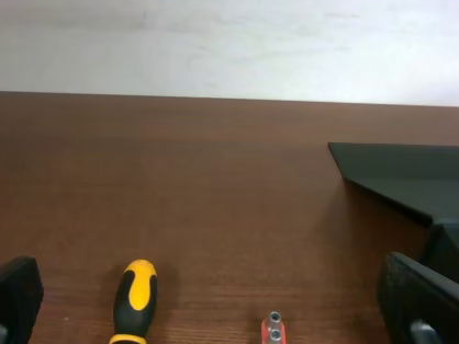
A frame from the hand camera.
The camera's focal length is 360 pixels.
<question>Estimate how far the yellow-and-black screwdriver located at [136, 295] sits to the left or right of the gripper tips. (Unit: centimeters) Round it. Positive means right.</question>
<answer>-5</answer>
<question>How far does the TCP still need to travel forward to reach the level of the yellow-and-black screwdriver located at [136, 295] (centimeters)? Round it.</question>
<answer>11</answer>
